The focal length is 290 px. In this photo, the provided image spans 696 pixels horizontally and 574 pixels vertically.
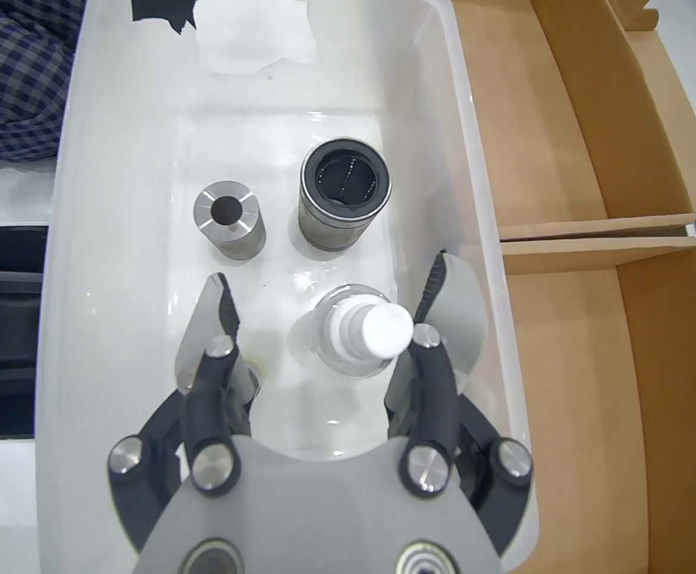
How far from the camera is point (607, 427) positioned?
24.4 cm

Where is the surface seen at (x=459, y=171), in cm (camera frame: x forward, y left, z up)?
(14.8, -5.8, 6.0)

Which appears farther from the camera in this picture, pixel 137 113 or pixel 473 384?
pixel 137 113

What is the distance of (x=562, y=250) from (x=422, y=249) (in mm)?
86

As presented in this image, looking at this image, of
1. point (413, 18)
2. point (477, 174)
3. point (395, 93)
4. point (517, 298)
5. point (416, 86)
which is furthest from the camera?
point (517, 298)

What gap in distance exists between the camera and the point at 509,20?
11.16 inches

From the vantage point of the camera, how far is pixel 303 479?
5.8 centimetres

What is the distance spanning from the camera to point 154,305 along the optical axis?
19.1cm

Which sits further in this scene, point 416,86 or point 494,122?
point 494,122

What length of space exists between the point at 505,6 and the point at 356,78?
0.244m

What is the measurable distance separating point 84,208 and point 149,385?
119 mm

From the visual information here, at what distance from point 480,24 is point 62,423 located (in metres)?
0.452

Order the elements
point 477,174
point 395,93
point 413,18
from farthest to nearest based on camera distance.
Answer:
1. point 395,93
2. point 413,18
3. point 477,174

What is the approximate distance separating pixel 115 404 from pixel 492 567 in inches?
7.20

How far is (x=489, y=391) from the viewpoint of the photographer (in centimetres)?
14.0

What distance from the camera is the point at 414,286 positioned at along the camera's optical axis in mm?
214

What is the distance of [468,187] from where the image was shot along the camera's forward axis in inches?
5.59

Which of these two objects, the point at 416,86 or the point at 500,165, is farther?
the point at 500,165

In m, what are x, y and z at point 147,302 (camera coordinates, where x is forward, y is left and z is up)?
(0.189, 0.139, -0.011)

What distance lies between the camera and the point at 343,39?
0.562 ft

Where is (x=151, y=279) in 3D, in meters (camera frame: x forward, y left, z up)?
(0.192, 0.139, 0.005)

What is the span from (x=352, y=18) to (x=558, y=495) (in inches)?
14.88

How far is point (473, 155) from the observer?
14.0 centimetres
